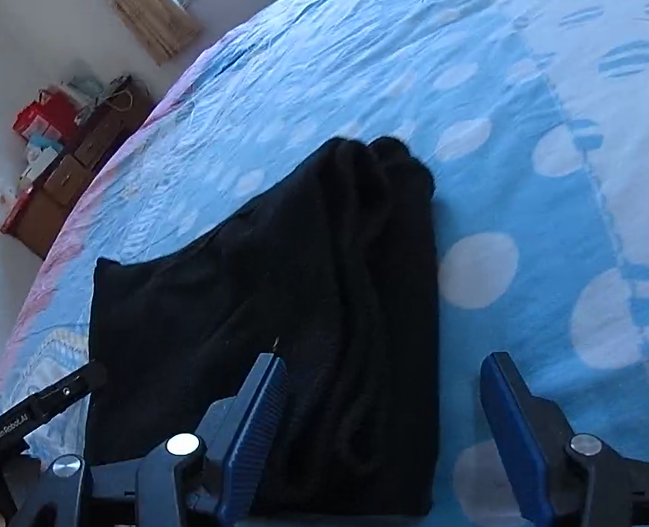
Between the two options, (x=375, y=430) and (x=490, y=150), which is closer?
(x=375, y=430)

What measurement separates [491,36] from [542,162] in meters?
0.158

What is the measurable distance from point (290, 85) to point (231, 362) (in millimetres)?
367

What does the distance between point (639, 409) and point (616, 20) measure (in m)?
0.203

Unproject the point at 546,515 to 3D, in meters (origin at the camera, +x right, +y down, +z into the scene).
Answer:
(0.037, 0.045, 0.057)

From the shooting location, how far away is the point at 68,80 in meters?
2.429

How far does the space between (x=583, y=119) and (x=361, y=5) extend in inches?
18.82

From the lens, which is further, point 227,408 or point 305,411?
point 305,411

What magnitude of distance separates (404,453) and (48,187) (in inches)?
88.76

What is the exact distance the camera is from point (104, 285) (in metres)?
0.299

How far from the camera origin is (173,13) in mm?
2077

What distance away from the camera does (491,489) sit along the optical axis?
9.4 cm

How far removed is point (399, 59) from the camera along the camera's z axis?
315 millimetres

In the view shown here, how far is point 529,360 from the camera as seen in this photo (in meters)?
0.105

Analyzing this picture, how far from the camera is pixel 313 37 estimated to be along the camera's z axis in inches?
21.04

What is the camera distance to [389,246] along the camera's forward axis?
0.143 meters

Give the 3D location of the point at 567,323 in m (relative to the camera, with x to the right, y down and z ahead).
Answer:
(0.066, 0.017, 0.101)

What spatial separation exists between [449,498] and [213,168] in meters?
0.408

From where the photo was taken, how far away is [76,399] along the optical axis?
248 mm

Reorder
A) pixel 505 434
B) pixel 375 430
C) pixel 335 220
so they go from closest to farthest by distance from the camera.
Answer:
pixel 505 434, pixel 375 430, pixel 335 220

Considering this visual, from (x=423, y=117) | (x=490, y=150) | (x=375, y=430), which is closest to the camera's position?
(x=375, y=430)

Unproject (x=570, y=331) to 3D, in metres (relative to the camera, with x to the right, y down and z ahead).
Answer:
(0.066, 0.019, 0.099)

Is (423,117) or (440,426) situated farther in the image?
(423,117)
